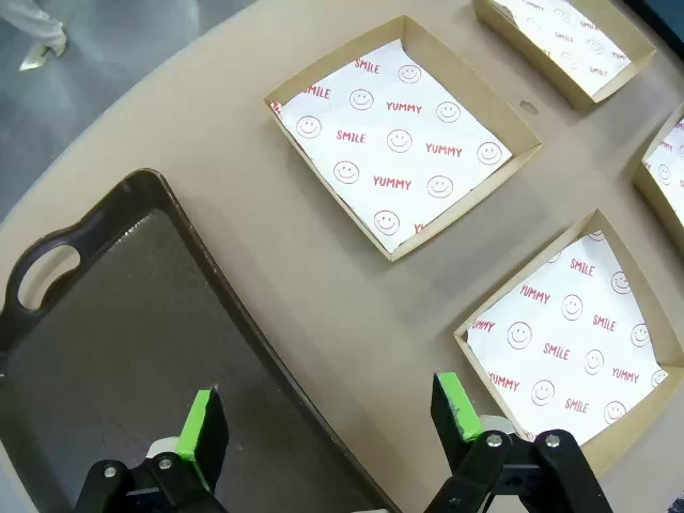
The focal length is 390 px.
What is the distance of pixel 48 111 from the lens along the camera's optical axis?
107.6 centimetres

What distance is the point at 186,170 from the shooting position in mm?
278

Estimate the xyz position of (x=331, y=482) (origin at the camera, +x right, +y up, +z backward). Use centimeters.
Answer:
(-0.2, -14.3, -22.6)

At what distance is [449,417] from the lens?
4.31 inches

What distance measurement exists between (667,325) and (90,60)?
1.658 m

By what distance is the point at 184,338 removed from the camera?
25.2 centimetres

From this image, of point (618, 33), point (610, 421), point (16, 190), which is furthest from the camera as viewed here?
point (16, 190)

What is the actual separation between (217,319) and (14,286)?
0.194 metres

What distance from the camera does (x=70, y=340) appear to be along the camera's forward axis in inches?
10.27

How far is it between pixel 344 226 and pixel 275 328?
0.271 ft

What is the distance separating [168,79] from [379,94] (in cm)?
18.9

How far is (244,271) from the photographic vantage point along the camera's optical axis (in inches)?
10.24

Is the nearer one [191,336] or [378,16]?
[191,336]

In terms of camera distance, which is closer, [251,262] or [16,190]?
[251,262]

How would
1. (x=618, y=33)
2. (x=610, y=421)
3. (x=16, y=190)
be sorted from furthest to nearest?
1. (x=16, y=190)
2. (x=618, y=33)
3. (x=610, y=421)

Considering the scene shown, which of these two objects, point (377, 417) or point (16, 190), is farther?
point (16, 190)

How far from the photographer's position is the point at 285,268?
10.15 inches

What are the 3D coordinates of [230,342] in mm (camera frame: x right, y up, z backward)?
(-70, -52, -248)

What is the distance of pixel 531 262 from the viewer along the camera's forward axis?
22.3cm

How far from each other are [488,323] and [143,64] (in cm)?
130.0

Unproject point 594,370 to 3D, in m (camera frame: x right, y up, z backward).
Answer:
(0.183, -0.075, -0.224)

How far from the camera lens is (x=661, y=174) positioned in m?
0.242

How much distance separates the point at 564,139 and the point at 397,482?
11.03 inches
